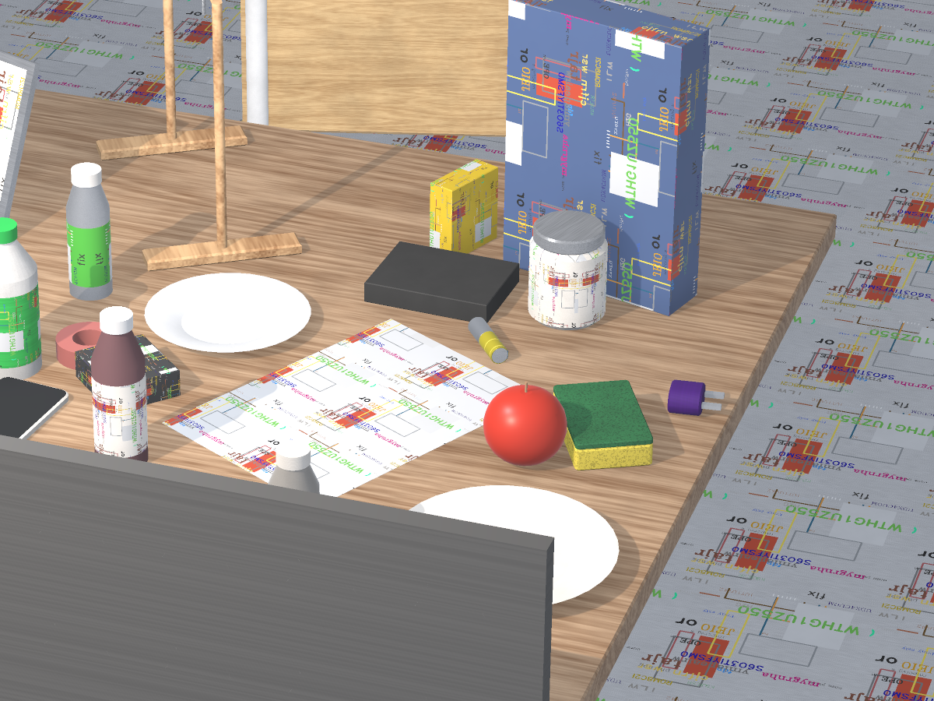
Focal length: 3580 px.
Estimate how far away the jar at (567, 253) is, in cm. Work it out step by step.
Physical size ≈ 11.8 cm
Edge pixels: (566, 330), (569, 210)
Apparent size = sqrt((569 - 566)^2 + (330 - 210)^2) = 120 px
Depth = focal length * physical size / apparent size = 3580 * 11.8 / 120 = 352.0 cm
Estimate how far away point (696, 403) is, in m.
3.376
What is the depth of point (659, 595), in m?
4.710
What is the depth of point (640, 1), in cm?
639.9
